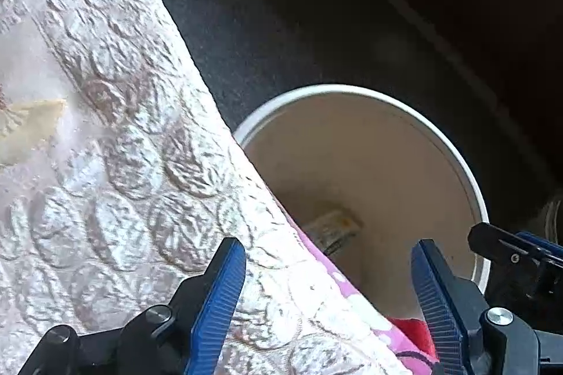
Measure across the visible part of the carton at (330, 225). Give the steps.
Actual span ≈ 5.2 cm
Endpoints: (321, 214), (345, 243)
Span in the image = sqrt((345 - 321)^2 + (243 - 214)^2) = 38 px
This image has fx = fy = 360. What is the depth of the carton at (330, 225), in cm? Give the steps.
Depth = focal length * actual span / span in the image = 360 * 5.2 / 38 = 49.3 cm
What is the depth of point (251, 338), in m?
0.132
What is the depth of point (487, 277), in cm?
31.2
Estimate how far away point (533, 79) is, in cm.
93.9
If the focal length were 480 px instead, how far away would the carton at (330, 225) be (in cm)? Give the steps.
Depth = focal length * actual span / span in the image = 480 * 5.2 / 38 = 65.7 cm
